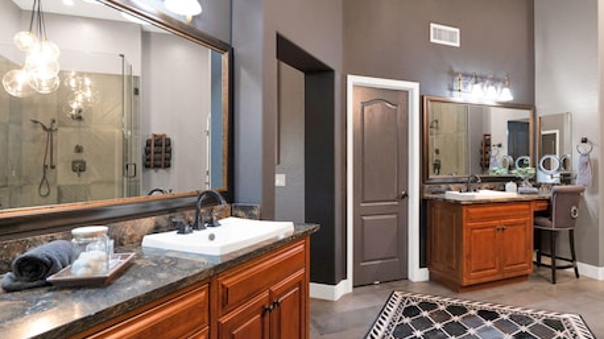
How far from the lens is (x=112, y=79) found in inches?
66.2

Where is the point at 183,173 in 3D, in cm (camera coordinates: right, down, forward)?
(-63, 2, 204)

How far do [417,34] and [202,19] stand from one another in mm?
2597

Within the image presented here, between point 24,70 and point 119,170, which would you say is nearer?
point 24,70

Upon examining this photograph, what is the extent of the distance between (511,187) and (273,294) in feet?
11.3

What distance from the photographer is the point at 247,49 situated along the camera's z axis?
2260mm

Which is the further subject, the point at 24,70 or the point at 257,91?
the point at 257,91

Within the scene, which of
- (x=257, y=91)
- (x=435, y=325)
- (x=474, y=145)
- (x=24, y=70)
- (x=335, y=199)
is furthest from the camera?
(x=474, y=145)

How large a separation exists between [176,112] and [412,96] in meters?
2.64

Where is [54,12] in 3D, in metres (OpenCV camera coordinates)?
(-0.93, -0.60, 1.45)

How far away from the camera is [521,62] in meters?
4.30

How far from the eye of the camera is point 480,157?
4.07 meters

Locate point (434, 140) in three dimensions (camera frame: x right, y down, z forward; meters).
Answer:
(1.48, -0.32, 3.87)

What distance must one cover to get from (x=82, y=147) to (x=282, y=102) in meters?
2.25

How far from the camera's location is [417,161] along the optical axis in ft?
12.3

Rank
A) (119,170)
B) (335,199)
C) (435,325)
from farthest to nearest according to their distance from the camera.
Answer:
(335,199)
(435,325)
(119,170)

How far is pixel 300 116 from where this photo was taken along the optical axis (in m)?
3.55

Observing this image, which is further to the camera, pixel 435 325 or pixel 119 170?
pixel 435 325

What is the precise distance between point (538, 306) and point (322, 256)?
1.95 meters

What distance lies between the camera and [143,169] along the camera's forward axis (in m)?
1.84

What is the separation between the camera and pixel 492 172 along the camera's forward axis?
4.09m

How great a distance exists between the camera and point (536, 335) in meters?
2.51

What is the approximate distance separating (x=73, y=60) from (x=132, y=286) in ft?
3.23
